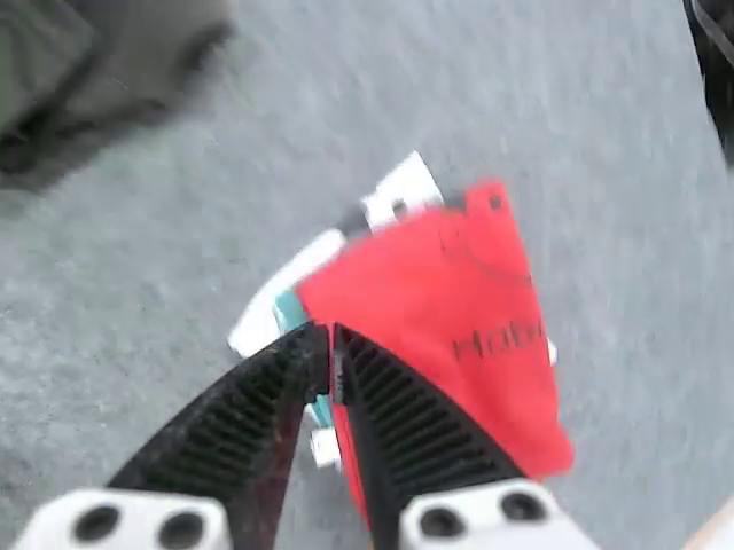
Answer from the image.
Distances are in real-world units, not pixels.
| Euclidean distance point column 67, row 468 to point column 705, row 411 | 49 centimetres |
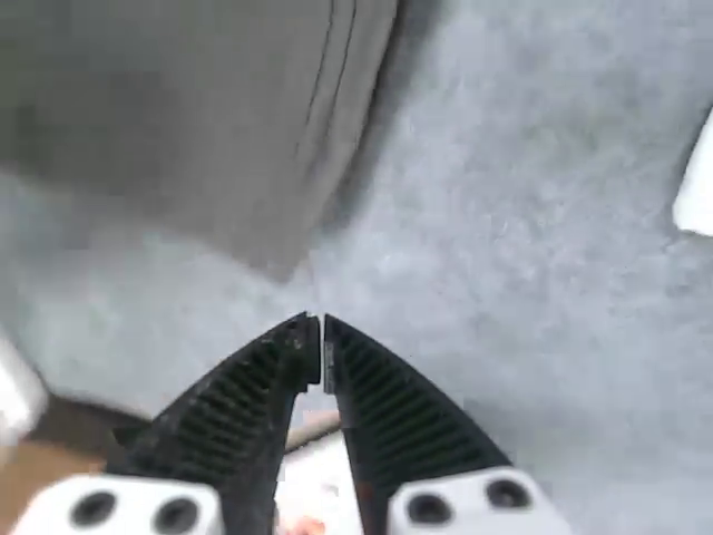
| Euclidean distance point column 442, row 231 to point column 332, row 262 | 5 centimetres |
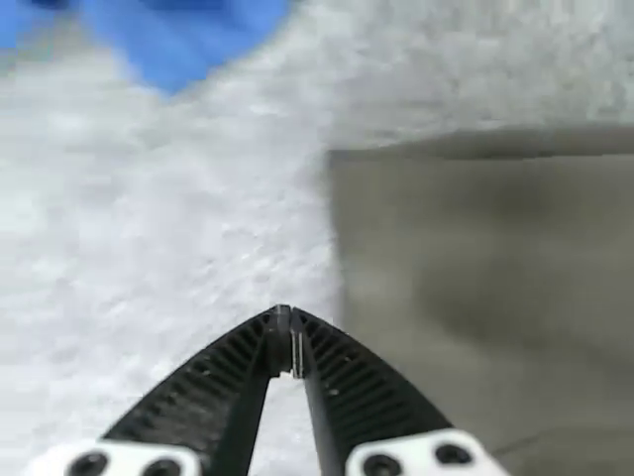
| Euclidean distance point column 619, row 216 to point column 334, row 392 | 12 centimetres |
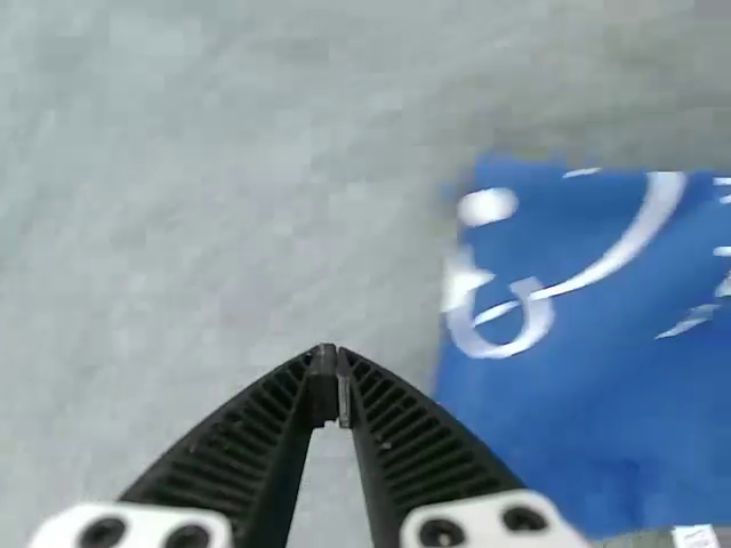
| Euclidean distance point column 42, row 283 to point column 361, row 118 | 13 centimetres |
